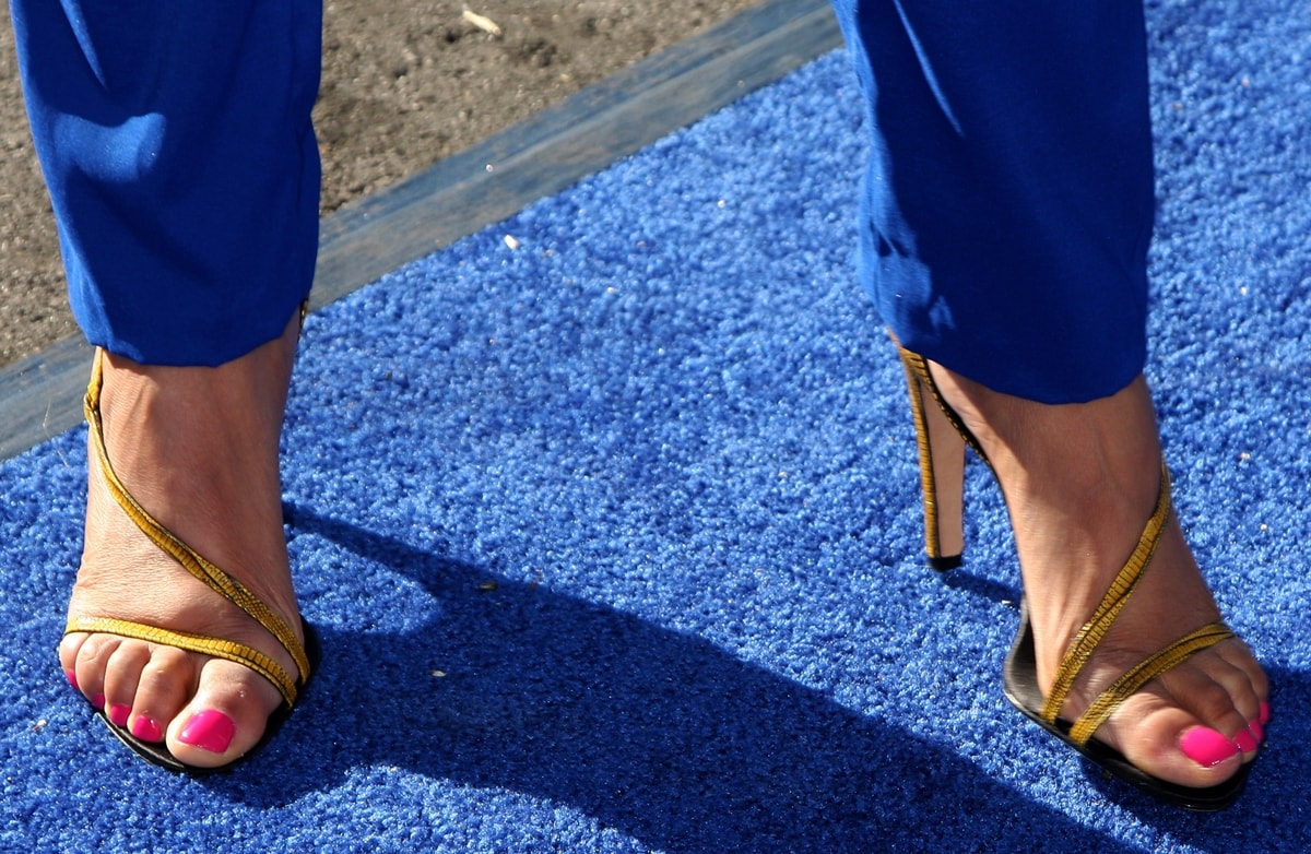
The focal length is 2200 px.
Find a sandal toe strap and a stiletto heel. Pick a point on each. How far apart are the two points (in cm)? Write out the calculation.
Sandal toe strap: pixel (192, 645), depth ≈ 84.2 cm
Stiletto heel: pixel (939, 462), depth ≈ 87.9 cm
Difference in the image plane ≈ 29.9 cm
Depth difference = 87.9 - 84.2 = 3.7 cm
Distance = √(difference in the image plane² + depth difference²) = √(29.9² + 3.7²) = 30.1 cm
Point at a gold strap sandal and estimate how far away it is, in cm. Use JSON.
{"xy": [1083, 648], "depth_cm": 82.6}
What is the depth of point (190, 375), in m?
0.84
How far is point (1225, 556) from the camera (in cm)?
89.3
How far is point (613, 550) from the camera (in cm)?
91.6
